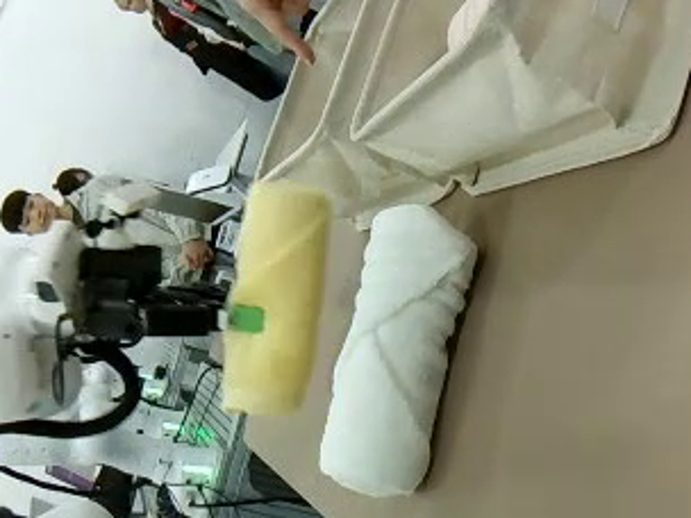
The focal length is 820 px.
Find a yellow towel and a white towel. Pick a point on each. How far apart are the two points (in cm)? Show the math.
Yellow towel: pixel (273, 298), depth ≈ 72.8 cm
White towel: pixel (403, 355), depth ≈ 59.2 cm
Difference in the image plane ≈ 13.3 cm
Depth difference = 72.8 - 59.2 = 13.6 cm
Straight-line distance = sqrt(difference in the image plane^2 + depth difference^2) = sqrt(13.3^2 + 13.6^2) = 19.0 cm
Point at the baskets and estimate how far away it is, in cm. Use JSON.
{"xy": [546, 1], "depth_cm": 41.0}
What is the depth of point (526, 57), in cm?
41.6
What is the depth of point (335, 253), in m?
1.033
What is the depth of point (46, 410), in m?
0.738
